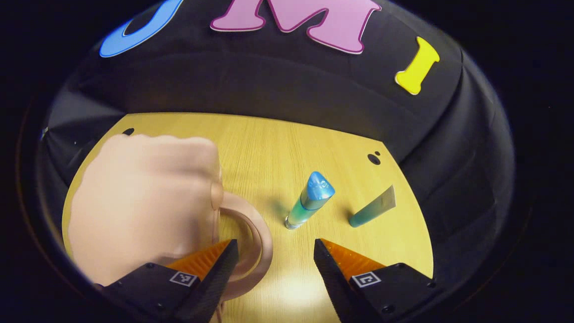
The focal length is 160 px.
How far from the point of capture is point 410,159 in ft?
2.092

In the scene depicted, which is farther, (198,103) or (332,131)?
(332,131)

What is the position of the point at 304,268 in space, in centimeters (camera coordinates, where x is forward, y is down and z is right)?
(21.1, 20.5, 3.4)

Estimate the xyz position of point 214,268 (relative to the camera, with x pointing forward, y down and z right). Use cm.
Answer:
(7.6, 8.2, -4.8)

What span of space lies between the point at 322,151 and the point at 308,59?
0.287 m

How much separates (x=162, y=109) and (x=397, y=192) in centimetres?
83.7

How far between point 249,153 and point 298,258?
28.3 centimetres

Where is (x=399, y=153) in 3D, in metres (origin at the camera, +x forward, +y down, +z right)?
(0.630, -0.051, 0.546)

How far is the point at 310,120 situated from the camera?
1.612 feet

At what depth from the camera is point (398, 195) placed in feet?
1.293

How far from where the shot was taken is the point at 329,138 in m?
0.502

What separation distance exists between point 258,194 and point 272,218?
0.062 meters

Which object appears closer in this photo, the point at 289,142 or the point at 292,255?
the point at 292,255

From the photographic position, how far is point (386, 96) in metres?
0.396

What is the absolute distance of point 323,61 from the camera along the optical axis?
31.2 cm

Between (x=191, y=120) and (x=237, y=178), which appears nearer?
(x=237, y=178)

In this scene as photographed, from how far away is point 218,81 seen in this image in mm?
341

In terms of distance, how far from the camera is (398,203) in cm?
37.2

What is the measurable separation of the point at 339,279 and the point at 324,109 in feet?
1.534

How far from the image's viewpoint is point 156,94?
0.336 meters

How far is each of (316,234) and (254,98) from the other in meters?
0.408

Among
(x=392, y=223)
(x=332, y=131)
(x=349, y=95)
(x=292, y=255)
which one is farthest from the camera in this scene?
(x=332, y=131)

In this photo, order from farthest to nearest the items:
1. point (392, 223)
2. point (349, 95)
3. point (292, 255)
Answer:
point (349, 95), point (392, 223), point (292, 255)
